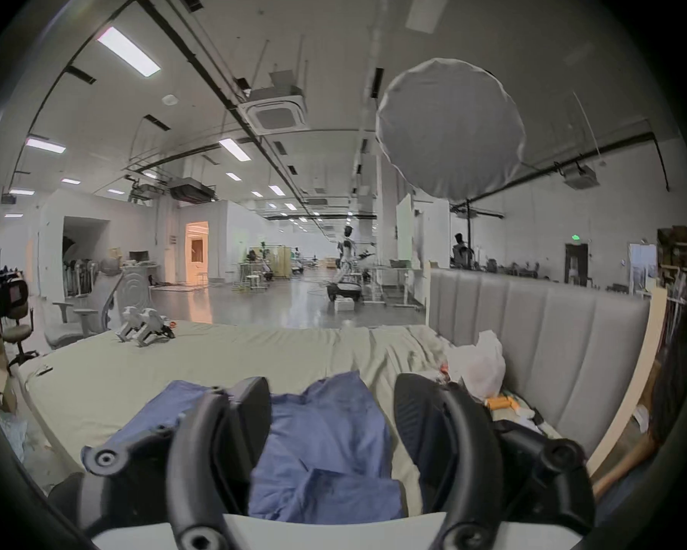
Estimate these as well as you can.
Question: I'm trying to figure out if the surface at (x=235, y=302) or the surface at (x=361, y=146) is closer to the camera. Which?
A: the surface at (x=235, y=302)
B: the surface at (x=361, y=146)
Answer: A

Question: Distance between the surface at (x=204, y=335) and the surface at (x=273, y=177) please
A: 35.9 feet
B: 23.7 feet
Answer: B

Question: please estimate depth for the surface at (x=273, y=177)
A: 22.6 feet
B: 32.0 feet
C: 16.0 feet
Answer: A

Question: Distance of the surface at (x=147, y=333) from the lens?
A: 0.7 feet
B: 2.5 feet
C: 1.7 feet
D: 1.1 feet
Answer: B

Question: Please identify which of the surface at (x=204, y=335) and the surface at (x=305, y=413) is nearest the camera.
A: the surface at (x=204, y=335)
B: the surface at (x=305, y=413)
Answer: B

